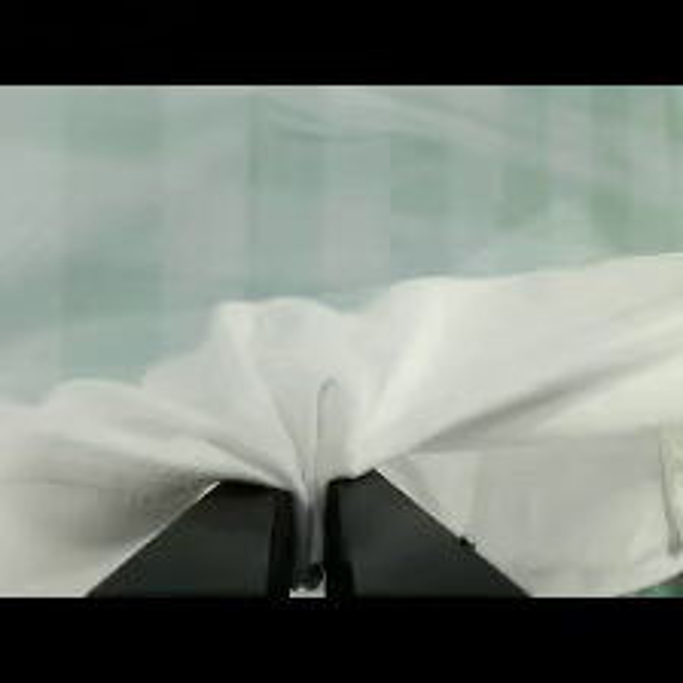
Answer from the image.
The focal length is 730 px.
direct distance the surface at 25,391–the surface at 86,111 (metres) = 0.109
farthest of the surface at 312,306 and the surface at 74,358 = surface at 312,306
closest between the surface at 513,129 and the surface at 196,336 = surface at 196,336
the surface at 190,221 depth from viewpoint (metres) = 0.302
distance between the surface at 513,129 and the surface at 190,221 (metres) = 0.201
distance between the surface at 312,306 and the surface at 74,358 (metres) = 0.108
